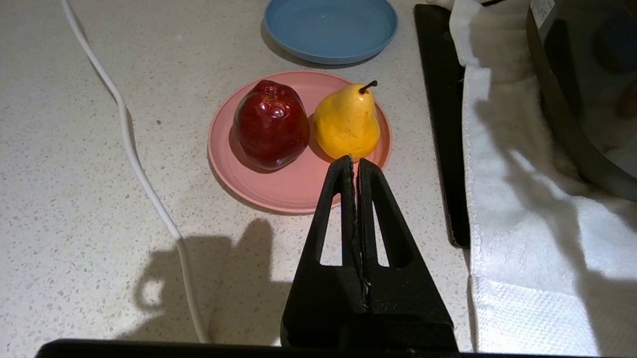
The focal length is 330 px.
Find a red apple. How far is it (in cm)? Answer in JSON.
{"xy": [270, 126], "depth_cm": 28.6}
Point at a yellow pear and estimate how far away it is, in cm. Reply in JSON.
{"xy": [346, 121], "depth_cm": 32.1}
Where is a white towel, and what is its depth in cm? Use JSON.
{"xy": [554, 229], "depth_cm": 30.8}
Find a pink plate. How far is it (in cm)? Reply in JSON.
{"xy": [284, 190], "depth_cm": 33.4}
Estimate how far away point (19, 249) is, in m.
0.295
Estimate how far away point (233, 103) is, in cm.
37.1
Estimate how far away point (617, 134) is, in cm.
29.1
